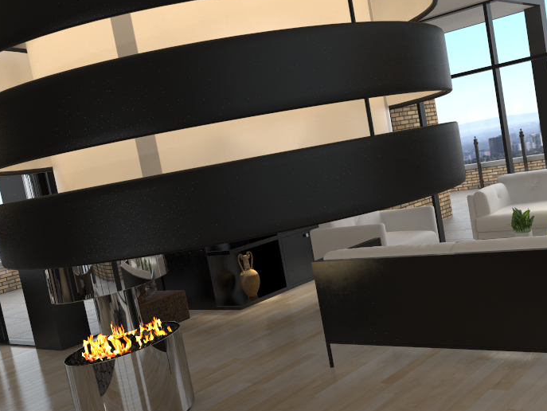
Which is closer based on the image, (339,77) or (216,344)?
(339,77)

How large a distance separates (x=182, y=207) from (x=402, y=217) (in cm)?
664

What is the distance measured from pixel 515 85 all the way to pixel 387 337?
14.2 feet

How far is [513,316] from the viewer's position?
3861mm

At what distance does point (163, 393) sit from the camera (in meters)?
4.17

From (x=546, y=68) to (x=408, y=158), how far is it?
7485mm

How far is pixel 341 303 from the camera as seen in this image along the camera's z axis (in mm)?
4632

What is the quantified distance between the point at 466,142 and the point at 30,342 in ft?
17.5

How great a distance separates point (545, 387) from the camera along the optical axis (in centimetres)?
374

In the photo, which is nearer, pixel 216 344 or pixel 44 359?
pixel 216 344

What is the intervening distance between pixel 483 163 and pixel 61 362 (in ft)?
16.5

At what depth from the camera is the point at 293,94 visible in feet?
1.91

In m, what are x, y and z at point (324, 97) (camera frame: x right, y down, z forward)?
(0.04, -0.09, 0.59)

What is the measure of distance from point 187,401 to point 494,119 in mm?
5132

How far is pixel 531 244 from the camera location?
3786mm

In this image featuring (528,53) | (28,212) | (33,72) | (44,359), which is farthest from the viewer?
(528,53)

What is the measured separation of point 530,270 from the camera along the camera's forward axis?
376cm

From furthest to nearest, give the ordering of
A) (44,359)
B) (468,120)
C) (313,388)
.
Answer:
1. (468,120)
2. (44,359)
3. (313,388)

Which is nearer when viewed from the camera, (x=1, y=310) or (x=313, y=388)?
(x=313, y=388)

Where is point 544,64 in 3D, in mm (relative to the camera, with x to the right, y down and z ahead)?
(2867, -1486, 7456)

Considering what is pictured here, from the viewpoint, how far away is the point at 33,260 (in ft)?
2.12

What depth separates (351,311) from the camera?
459 centimetres

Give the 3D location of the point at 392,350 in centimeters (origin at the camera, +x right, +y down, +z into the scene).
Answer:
(84, 103, 491)
